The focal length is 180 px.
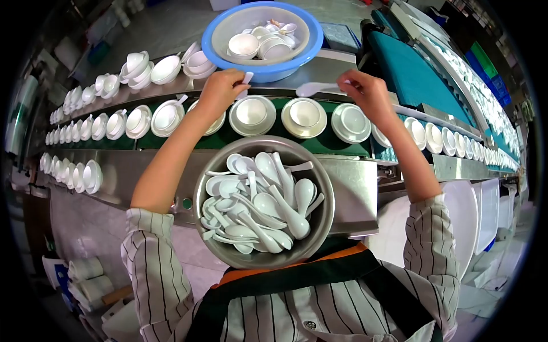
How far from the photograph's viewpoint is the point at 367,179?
15.85 inches

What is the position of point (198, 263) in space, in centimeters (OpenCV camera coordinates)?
(-60.9, 83.6, 117.7)

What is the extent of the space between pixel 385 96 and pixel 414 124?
33.0cm

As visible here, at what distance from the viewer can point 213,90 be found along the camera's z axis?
0.26 metres

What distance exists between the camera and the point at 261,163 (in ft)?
1.11

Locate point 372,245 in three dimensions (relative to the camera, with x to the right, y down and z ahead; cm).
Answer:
(68.3, 57.2, 95.9)

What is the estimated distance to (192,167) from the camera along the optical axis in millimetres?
505

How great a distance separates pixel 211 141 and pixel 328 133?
1.239 feet

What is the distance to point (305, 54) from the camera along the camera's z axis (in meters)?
0.37

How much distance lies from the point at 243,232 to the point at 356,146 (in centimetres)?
37.7

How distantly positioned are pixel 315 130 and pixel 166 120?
412 millimetres

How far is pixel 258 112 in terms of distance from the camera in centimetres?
46.3

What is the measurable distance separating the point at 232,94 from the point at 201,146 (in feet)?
0.79

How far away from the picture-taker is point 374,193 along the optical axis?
393 millimetres

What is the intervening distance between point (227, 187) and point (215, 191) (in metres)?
0.03

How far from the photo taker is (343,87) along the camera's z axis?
281 mm

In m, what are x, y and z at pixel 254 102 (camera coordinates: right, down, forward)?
(-0.048, -0.159, 0.452)

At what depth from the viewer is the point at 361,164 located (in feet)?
1.35
